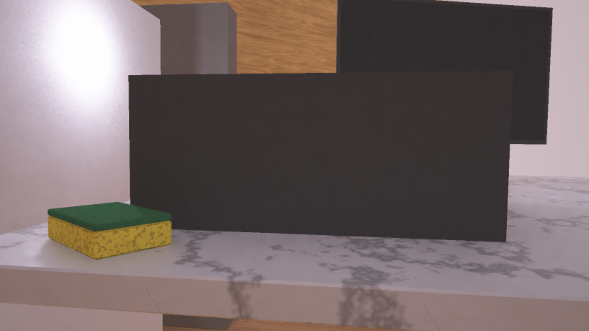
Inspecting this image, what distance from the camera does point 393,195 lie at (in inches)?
16.29

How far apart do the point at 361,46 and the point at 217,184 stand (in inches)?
27.47

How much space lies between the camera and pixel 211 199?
0.44 meters

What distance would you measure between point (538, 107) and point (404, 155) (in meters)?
0.88

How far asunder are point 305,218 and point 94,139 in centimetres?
85.5

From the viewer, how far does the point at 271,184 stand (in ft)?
1.41

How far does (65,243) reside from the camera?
36.3cm

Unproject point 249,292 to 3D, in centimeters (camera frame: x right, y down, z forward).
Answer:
(-3.2, 9.0, 28.5)

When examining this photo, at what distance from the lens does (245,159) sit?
16.95 inches

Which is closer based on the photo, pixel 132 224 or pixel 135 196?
pixel 132 224

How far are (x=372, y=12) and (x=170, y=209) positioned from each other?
0.78 m

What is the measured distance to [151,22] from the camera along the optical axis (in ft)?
4.50

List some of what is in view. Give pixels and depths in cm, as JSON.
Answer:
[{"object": "sponge", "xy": [109, 228], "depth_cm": 33.1}]

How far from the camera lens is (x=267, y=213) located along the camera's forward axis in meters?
0.43

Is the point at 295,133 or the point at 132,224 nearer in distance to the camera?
the point at 132,224

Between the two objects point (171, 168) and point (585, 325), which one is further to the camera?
point (171, 168)

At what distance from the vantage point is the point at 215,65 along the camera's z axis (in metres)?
1.87

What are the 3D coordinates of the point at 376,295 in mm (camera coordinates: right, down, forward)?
(56, 88, 273)
